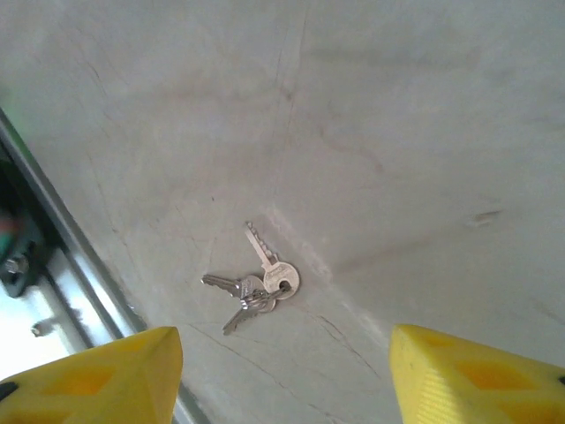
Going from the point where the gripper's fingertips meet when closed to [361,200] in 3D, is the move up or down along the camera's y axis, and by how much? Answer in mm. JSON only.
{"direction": "up", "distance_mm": 40}

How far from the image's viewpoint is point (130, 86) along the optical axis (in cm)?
19.5

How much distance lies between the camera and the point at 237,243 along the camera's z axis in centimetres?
16.7

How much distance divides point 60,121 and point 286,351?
0.206 m

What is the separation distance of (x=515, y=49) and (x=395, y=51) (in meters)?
0.038

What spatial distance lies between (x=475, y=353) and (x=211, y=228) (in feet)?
0.421

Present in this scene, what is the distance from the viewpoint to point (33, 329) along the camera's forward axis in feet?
0.849

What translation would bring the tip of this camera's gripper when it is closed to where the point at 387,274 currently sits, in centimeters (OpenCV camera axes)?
(4.1, -1.1, 4.1)

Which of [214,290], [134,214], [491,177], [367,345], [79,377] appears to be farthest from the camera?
[134,214]

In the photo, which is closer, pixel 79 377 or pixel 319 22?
pixel 79 377

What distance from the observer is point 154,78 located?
0.609 feet

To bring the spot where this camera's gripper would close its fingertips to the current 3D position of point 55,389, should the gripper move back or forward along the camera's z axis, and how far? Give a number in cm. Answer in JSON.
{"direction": "back", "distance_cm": 2.7}

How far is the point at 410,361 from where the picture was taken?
0.079m

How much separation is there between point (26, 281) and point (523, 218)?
300 millimetres

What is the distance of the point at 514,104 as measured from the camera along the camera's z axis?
0.366 feet

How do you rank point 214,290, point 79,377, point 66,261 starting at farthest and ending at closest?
point 66,261 > point 214,290 > point 79,377

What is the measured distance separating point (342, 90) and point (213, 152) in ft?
0.226

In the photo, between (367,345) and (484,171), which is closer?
(484,171)

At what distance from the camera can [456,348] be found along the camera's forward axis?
74 mm

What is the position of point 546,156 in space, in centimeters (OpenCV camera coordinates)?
(8.5, -1.8, 10.9)

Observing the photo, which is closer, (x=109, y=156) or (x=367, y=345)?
(x=367, y=345)

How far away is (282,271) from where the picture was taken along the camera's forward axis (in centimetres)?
15.6

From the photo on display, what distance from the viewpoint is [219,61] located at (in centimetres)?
16.5

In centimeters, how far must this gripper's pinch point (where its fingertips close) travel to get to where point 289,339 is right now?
6.8

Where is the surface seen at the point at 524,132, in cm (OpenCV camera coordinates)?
(7.9, -2.6, 11.1)

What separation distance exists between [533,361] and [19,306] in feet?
1.060

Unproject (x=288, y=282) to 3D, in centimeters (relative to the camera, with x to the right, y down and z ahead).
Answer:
(0.4, 3.1, 15.5)
